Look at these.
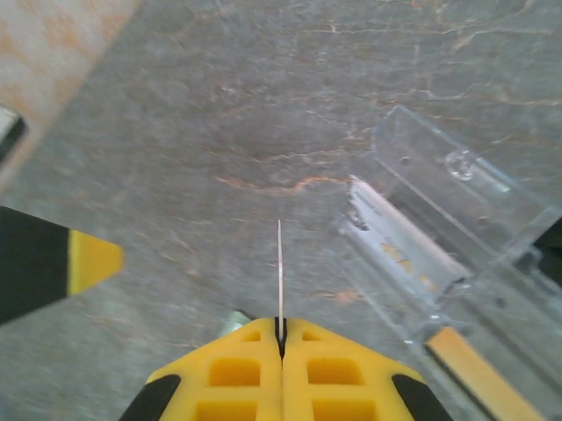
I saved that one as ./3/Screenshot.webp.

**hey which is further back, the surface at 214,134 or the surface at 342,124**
The surface at 214,134.

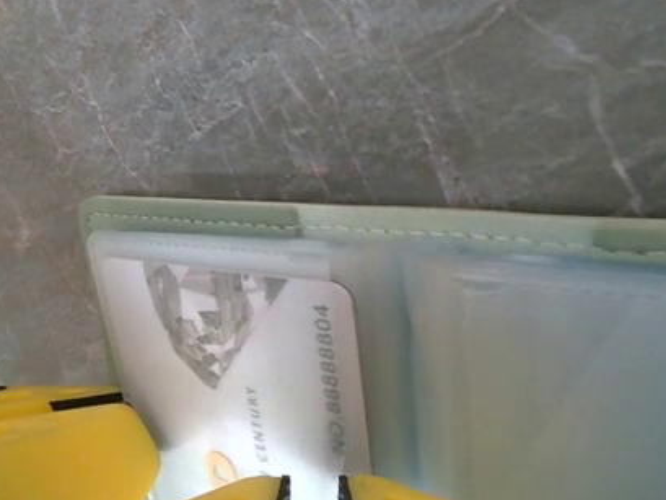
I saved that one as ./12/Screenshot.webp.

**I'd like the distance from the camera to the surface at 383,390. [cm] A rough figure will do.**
10 centimetres.

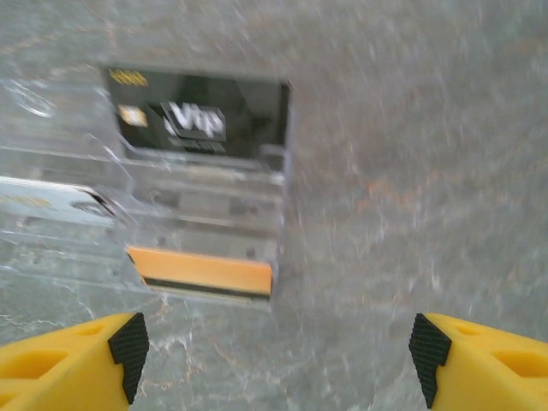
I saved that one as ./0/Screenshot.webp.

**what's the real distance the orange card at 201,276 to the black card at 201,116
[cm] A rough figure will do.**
10 centimetres.

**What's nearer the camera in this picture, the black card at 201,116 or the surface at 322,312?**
The black card at 201,116.

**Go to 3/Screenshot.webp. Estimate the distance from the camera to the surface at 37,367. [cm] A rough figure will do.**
38 centimetres.

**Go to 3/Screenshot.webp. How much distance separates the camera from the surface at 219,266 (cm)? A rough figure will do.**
34 centimetres.

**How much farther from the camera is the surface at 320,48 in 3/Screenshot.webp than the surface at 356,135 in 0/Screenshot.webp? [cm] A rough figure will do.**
12 centimetres.

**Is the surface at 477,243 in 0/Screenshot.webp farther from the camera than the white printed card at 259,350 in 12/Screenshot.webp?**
Yes.

